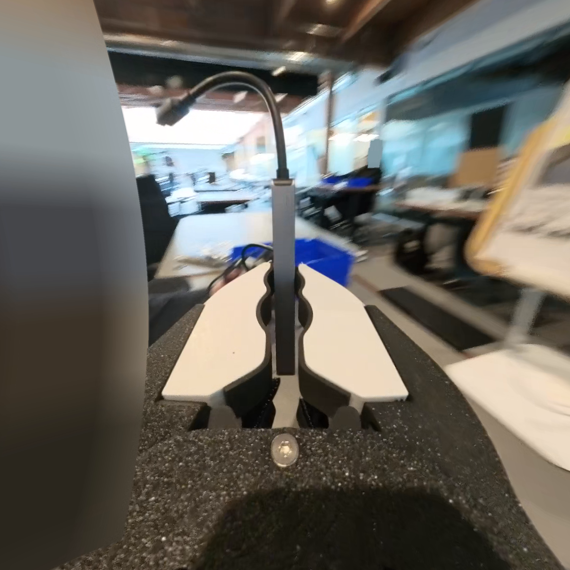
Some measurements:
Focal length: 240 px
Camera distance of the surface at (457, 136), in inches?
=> 151.1 inches
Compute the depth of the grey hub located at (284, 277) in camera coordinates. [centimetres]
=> 11.4 centimetres
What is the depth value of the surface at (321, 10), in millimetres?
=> 3835 millimetres
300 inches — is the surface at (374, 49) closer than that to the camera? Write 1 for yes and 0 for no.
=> 1
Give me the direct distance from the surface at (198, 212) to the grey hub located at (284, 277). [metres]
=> 3.216 metres
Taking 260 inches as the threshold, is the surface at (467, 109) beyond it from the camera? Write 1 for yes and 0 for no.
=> 0
